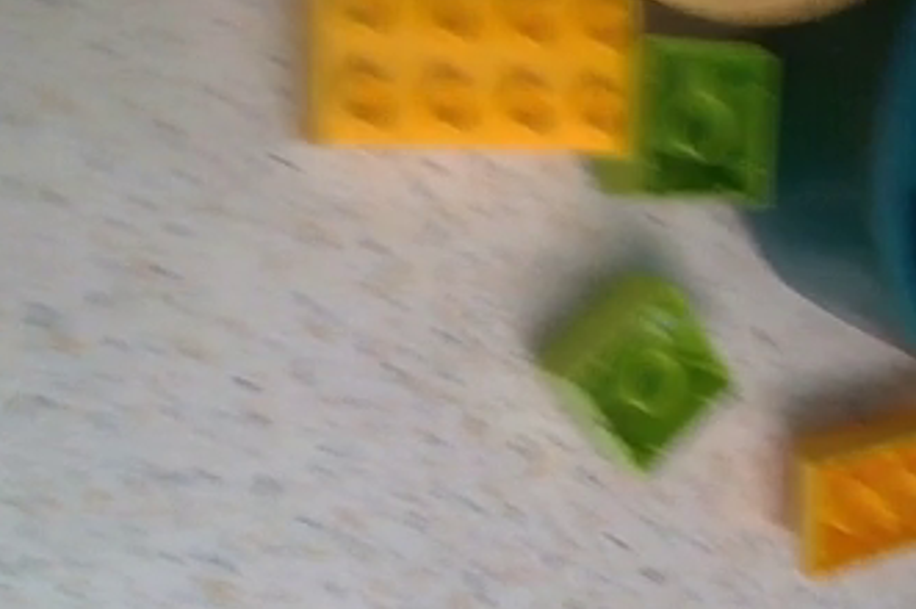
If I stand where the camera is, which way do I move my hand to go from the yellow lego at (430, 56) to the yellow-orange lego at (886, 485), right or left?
Right
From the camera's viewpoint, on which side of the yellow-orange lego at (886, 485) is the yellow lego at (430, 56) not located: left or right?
Right
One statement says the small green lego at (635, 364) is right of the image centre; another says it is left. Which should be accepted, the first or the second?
The first
